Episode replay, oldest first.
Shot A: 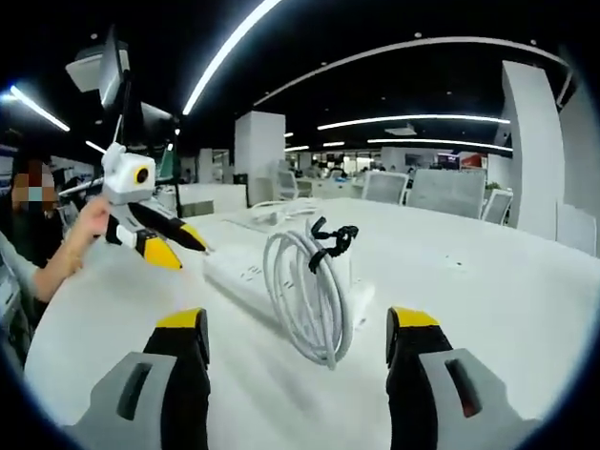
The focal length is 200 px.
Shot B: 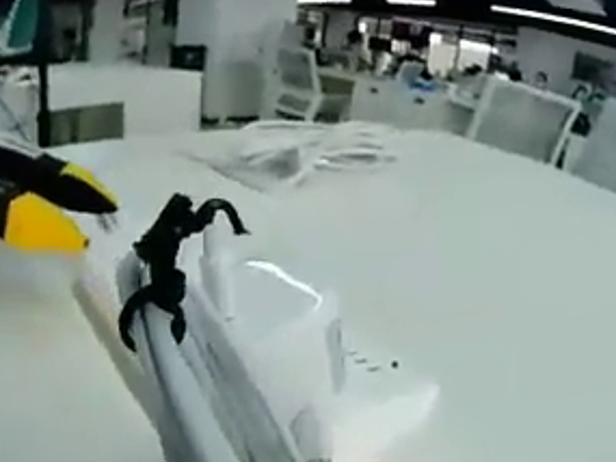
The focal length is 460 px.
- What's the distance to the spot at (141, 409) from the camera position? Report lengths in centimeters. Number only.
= 17.6
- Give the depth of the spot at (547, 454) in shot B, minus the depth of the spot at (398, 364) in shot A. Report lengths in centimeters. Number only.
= 10.3
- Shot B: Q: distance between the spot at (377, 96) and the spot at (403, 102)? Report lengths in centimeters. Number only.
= 24.2
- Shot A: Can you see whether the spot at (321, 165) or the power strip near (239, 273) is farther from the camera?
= spot at (321, 165)
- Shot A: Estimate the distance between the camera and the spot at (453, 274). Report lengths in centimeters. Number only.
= 23.5
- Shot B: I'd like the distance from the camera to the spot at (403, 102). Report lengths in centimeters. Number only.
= 276.0
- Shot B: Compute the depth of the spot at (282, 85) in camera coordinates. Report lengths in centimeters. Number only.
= 342.9
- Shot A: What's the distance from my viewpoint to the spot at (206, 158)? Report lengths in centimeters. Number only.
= 506.3
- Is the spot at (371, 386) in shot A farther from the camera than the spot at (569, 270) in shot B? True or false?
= False.
